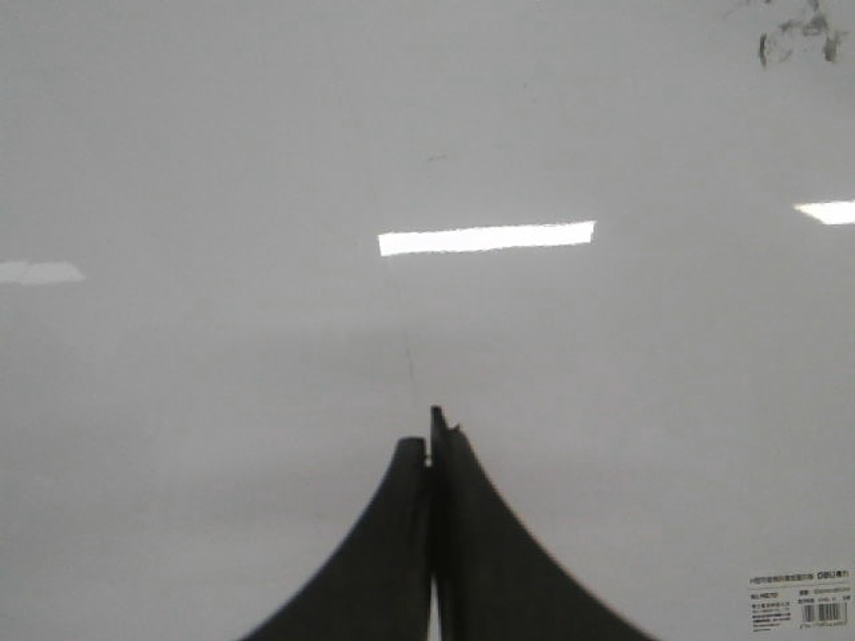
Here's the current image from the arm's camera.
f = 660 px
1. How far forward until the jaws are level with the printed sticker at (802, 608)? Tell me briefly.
5.8 inches along the approach axis.
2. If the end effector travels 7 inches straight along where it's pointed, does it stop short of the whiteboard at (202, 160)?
Yes.
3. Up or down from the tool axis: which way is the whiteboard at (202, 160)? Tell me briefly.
It's up in the gripper's frame.
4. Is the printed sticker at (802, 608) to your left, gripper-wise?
No.
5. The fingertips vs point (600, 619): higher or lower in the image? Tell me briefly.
In the image, the fingertips appear higher than point (600, 619).
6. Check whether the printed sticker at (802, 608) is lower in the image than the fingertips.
Yes.
